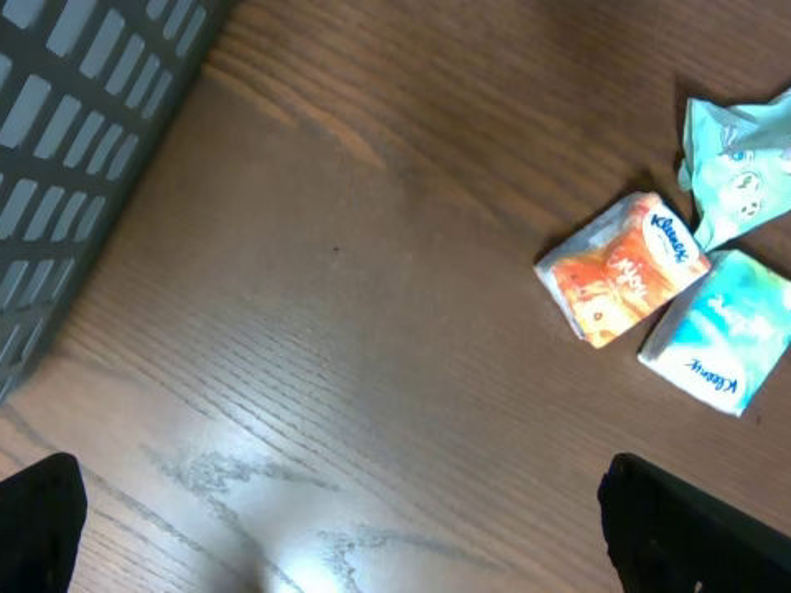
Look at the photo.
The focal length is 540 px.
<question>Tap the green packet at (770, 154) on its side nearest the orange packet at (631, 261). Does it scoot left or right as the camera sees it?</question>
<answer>right</answer>
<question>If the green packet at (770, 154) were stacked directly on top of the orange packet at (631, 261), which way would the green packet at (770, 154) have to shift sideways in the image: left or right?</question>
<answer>left</answer>
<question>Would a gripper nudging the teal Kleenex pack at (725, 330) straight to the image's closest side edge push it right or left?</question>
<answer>right</answer>
